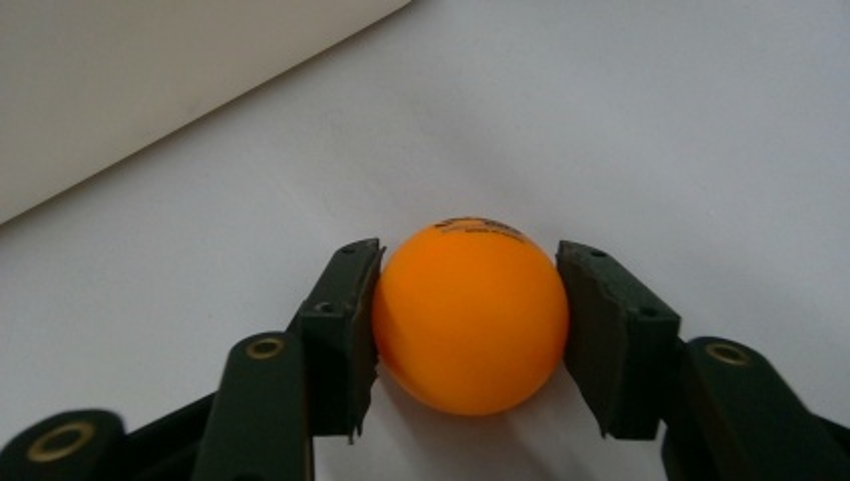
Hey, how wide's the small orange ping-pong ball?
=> Just about 35 mm.
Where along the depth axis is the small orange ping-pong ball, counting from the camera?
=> The depth is 72 mm.
